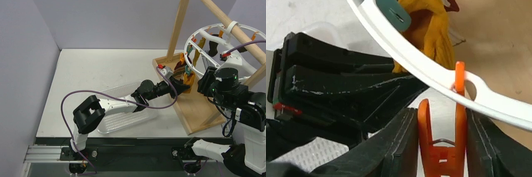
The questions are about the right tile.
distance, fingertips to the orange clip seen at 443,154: 24 mm.
